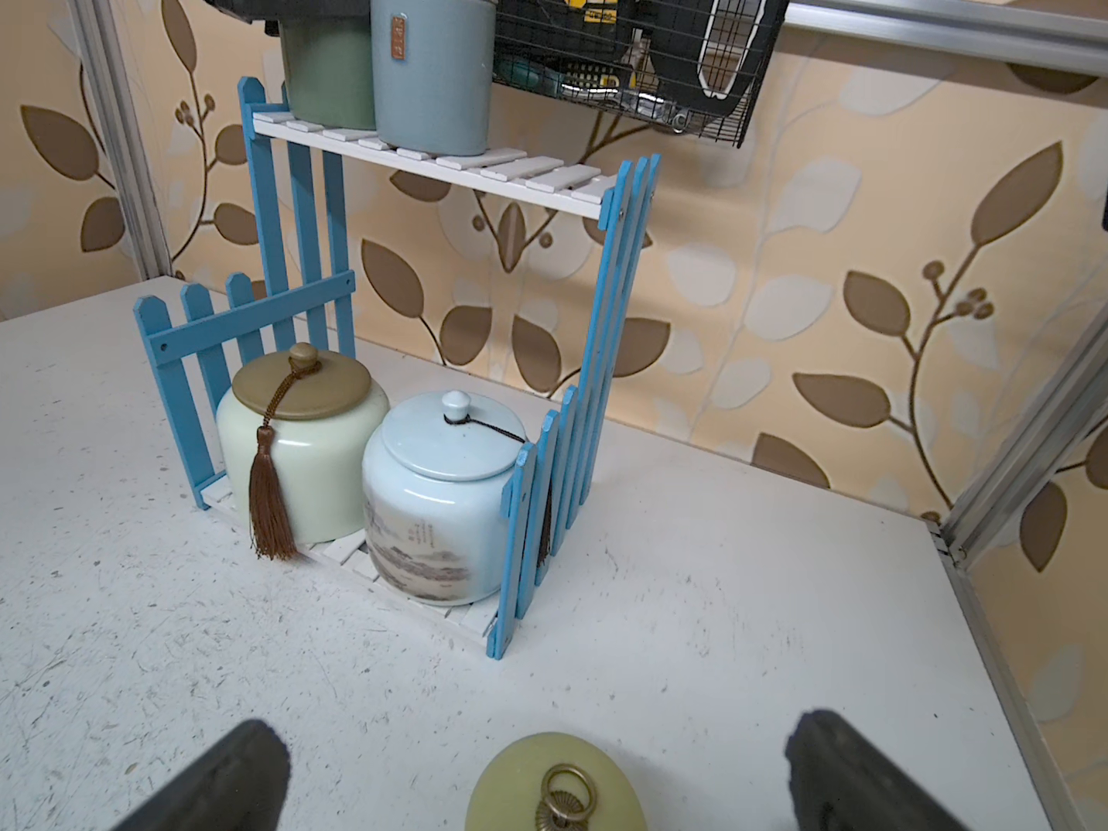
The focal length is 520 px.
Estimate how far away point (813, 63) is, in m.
0.468
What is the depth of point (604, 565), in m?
0.466
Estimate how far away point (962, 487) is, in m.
0.589
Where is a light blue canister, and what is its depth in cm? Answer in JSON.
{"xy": [432, 36], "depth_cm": 31.1}
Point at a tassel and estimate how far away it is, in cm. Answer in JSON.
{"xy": [266, 497], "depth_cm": 36.6}
